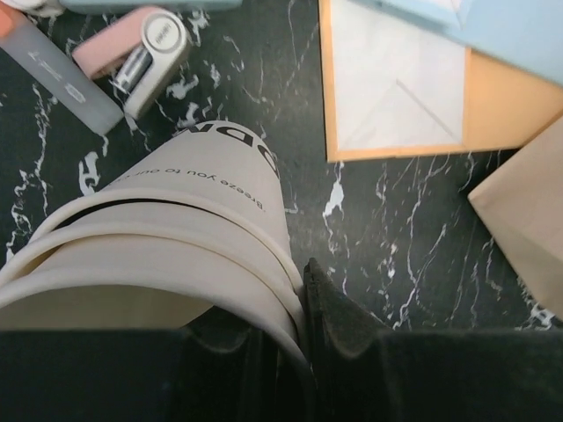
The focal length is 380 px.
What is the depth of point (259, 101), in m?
0.27
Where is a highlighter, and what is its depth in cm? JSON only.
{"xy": [0, 21], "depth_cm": 21.6}
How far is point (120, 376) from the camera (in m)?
0.03
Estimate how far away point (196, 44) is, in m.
0.25
